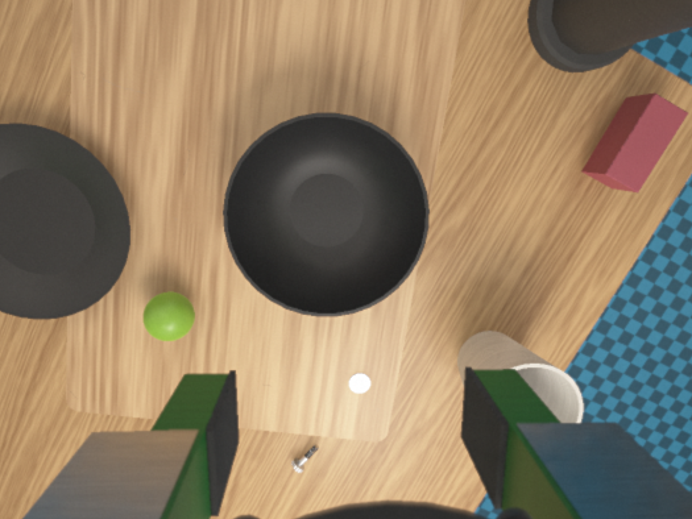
Question: Work out how far the block seen at column 634, row 141 is from the camera's viewpoint.
Answer: about 38.9 centimeters

Question: From where this photo was taken, how far away is the spot at pixel column 305, row 67?
Answer: about 40.1 centimeters

Question: Not the pixel distance, the real one: how far is the ball seen at column 169, row 316 from the bowl seen at column 326, row 215?
Answer: about 15.7 centimeters

Question: What's the distance from my viewpoint to the bowl seen at column 326, row 215?
Answer: about 42.7 centimeters

Question: So how far away from us is the ball seen at column 169, row 316 in this picture?
Answer: about 40.4 centimeters

Question: Check whether the distance from the camera to the spot at pixel column 310, row 372 is below 110 centimeters. Return a boolean.
Answer: true

